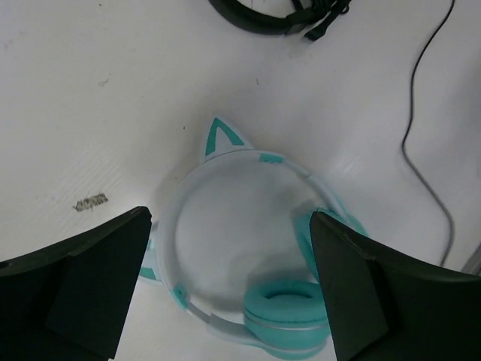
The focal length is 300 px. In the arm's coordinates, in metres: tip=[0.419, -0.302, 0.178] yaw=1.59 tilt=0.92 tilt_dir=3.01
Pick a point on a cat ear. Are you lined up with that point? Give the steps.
Cat ear: at (222, 139)
Going straight down, the gripper lands at: (206, 202)
Error right in the image ≈ 0.013 m
Error up in the image ≈ 0.060 m
Image right, in the arm's axes = (cos(yaw), sin(yaw)) = (cos(1.59), sin(1.59)) = (-0.019, 1.000)
Image up, in the arm's axes = (-sin(yaw), cos(yaw)) = (-1.000, -0.019)
Move = error right · image right + error up · image up = 0.013 · (-0.019, 1.000) + 0.060 · (-1.000, -0.019) = (-0.060, 0.012) m
Target = tip + move = (0.419, -0.302) + (-0.060, 0.012) = (0.359, -0.290) m
Length of the move = √((-0.060)² + 0.012²) = 0.061 m
Lined up (within 0.02 m)? 0.061 ≥ 0.02, so no
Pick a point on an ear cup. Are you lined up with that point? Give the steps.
Ear cup: at (284, 311)
Going straight down, the gripper lands at: (206, 202)
Error right in the image ≈ 0.062 m
Error up in the image ≈ -0.090 m
Image right, in the arm's axes = (cos(yaw), sin(yaw)) = (cos(1.59), sin(1.59)) = (-0.019, 1.000)
Image up, in the arm's axes = (-sin(yaw), cos(yaw)) = (-1.000, -0.019)
Move = error right · image right + error up · image up = 0.062 · (-0.019, 1.000) + (-0.090) · (-1.000, -0.019) = (0.089, 0.064) m
Target = tip + move = (0.419, -0.302) + (0.089, 0.064) = (0.508, -0.238) m
Length of the move = √(0.089² + 0.064²) = 0.110 m
Lined up (within 0.02 m)? 0.110 ≥ 0.02, so no
